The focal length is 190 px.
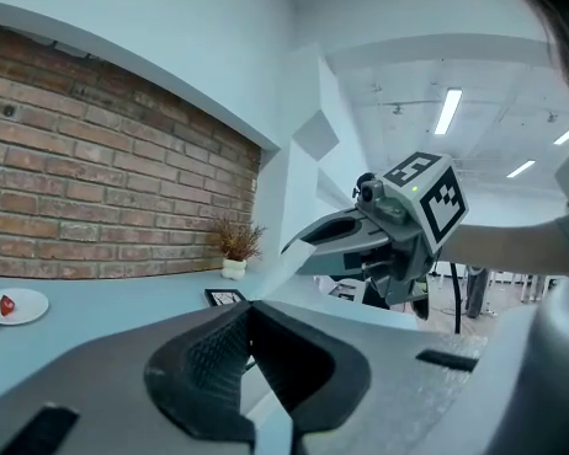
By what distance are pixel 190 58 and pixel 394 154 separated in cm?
501.6

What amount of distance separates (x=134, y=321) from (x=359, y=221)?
457 mm

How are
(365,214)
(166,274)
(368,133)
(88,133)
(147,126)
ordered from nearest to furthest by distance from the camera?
1. (365,214)
2. (88,133)
3. (147,126)
4. (166,274)
5. (368,133)

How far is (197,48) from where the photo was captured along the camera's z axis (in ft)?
1.427

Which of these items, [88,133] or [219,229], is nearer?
[88,133]

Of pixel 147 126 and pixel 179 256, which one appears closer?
pixel 147 126

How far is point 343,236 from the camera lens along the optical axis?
189 millimetres

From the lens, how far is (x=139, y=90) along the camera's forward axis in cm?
40.5

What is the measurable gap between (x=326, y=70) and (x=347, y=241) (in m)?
1.310

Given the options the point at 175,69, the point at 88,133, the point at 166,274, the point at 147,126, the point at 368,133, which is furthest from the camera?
the point at 368,133

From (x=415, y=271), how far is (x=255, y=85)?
945 mm

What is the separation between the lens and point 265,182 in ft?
3.285

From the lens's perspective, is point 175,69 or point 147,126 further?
point 147,126

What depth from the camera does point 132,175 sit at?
1.492ft

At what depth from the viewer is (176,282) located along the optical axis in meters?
0.574

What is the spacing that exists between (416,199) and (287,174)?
2.781ft

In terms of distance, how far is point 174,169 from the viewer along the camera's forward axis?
23.08 inches

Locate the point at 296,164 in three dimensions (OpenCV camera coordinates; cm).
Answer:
(7.2, -35.4, 101.6)

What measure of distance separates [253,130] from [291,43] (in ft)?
2.998

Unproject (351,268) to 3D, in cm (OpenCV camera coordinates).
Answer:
(6.5, 4.0, 17.9)

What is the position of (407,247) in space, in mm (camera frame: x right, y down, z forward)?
(117, 21, 169)

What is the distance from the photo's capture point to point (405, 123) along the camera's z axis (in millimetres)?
2969

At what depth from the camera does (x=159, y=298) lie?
0.431 metres
